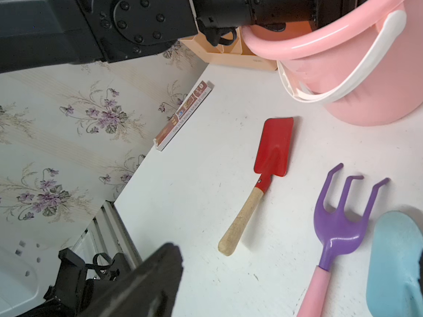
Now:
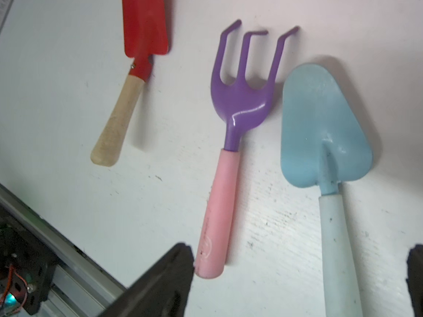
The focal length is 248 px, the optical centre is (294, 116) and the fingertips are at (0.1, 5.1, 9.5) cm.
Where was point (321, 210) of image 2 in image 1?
out of view
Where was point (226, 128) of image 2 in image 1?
[323, 248]
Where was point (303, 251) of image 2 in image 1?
out of view
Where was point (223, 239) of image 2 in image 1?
out of view
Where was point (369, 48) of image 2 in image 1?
out of view
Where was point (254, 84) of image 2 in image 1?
[350, 217]
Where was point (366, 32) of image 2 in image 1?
out of view
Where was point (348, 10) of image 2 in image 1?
out of view
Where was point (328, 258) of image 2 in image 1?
out of view
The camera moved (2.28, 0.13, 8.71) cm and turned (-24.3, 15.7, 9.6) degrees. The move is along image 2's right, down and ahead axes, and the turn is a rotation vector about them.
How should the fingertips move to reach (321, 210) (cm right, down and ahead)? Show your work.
Match in image 1: out of view, so can't triangulate
Depth by eye ≈ 18.4 cm
Right of the camera ≈ 2.0 cm
Down from the camera ≈ 6.5 cm
From the fingertips = (right, down, depth) − fingertips = (2.0, 6.5, 18.4) − (0.1, 5.1, 9.5) = (1.9, 1.4, 8.9) cm
Is that point where the fingertips would close? no
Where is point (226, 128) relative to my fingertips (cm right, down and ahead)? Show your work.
Match in image 1: (323, 248)
Lens distortion: small
Corrected for the turn = (323, 248) rotated by (24.3, -15.7, -9.6) degrees = (265, 132)
Disparity in x = 265 − 226 = 39 px
Pixels from centre = 265 − 294 = -29 px
Depth = (focal length × move right − pixels from centre × move ahead) / disparity = (248 × 2.28 − (-29) × 8.71) / 39 = (565.44 − (-252.59)) / 39 = 818.03 / 39 = 21.0 cm
Right of the camera = (x − centre x) × depth / focal length = (226 − 294) × 21.0 / 248 = -5.8 cm
Down from the camera = (y − centre y) × depth / focal length = (128 − 116) × 21.0 / 248 = 1.0 cm
From the fingertips = (right, down, depth) − fingertips = (-5.8, 1.0, 21.0) − (0.1, 5.1, 9.5) = (-5.9, -4.1, 11.5) cm
Is that point where the fingertips would close? no
